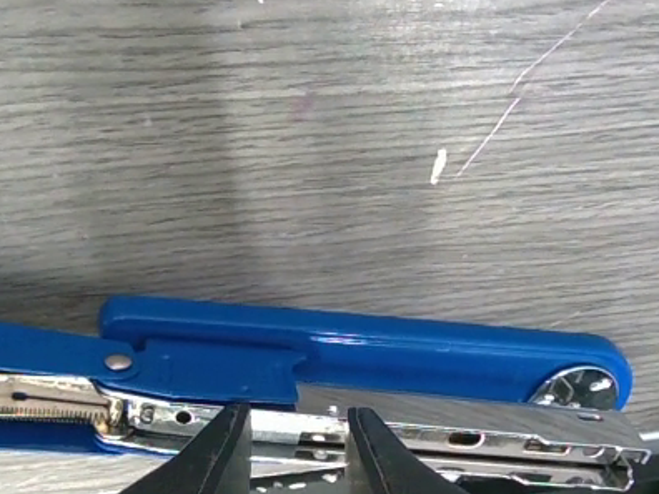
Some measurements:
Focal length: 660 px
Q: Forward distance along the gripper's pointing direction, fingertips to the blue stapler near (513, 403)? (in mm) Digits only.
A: 19
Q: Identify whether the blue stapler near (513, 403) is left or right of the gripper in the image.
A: right
